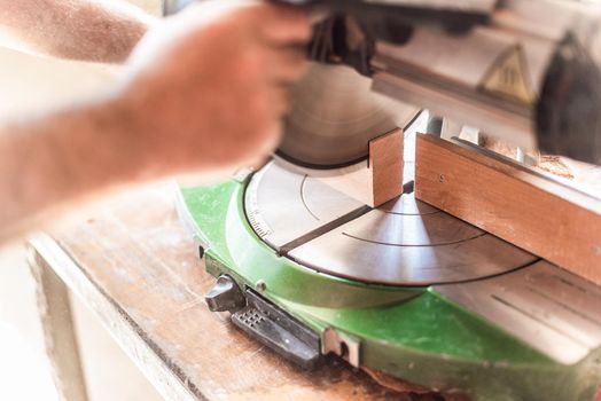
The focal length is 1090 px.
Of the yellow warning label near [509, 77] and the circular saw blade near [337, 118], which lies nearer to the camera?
The yellow warning label
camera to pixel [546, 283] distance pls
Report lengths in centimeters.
Around 128.6 centimeters
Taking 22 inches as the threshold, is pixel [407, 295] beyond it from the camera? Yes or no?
Yes
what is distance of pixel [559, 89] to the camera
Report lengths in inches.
Around 41.7 inches
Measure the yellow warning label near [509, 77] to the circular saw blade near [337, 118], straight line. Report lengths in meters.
Around 0.287 meters
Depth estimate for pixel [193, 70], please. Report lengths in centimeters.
Around 104.8 centimeters
